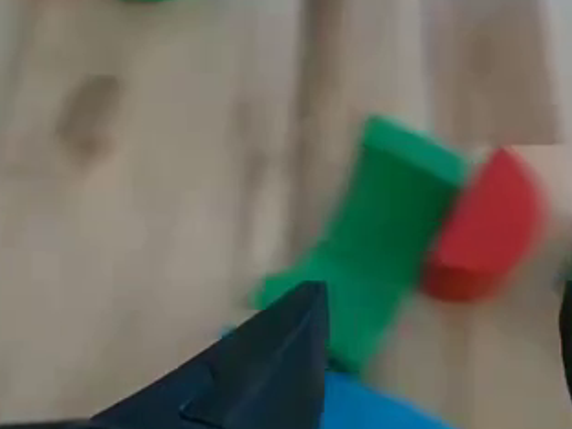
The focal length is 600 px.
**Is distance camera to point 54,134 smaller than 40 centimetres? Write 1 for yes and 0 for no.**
1

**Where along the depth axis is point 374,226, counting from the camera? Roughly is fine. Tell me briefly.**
The z-distance from the camera to point 374,226 is 16 centimetres.

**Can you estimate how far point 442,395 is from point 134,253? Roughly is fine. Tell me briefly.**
Point 134,253 and point 442,395 sit about 10 centimetres from each other.

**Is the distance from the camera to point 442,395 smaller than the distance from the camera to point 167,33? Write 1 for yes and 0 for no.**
1

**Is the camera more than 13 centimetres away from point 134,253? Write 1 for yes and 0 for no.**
1

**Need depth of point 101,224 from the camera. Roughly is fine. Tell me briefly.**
The distance from the camera to point 101,224 is 19 centimetres.

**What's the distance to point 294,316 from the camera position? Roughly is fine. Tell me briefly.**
In this image, the depth of point 294,316 is roughly 9 centimetres.

